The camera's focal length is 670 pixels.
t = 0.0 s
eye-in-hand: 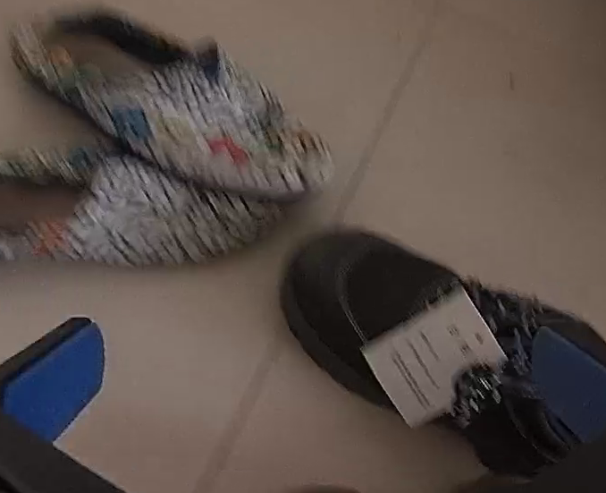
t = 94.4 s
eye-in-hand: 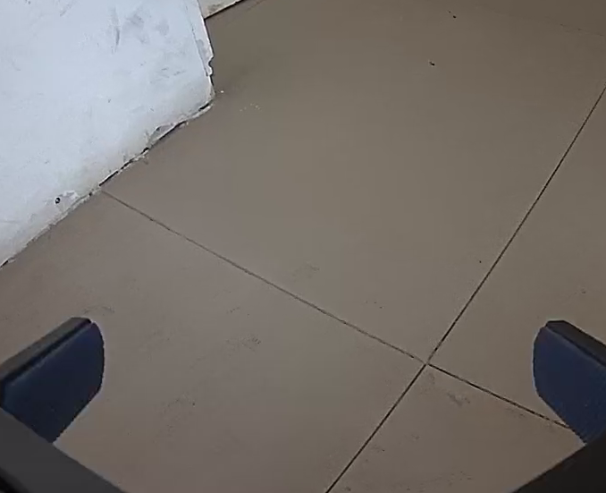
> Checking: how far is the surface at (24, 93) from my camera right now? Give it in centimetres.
Approximately 66.5 cm.
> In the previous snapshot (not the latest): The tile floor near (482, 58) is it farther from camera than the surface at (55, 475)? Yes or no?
Yes
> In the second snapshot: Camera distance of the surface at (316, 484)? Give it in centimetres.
It's roughly 48.1 cm from the lens.
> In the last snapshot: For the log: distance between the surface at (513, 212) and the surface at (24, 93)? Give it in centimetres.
Estimated: 52.9 cm.
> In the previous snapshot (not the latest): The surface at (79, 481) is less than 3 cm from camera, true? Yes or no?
No
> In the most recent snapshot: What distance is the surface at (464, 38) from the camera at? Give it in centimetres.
Roughly 89.9 cm.
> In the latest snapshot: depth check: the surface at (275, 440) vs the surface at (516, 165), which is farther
The farther one is the surface at (516, 165).
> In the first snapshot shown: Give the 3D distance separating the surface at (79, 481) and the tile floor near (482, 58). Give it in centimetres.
Estimated: 61.9 cm.
